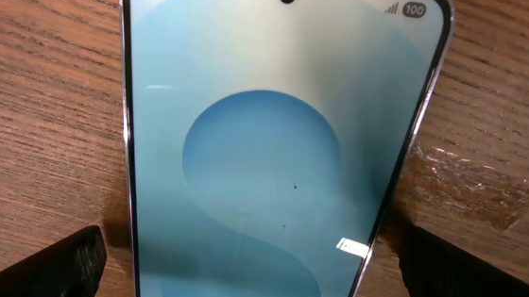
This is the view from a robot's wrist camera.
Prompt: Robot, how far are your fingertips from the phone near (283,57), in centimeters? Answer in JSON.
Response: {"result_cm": 5.7}

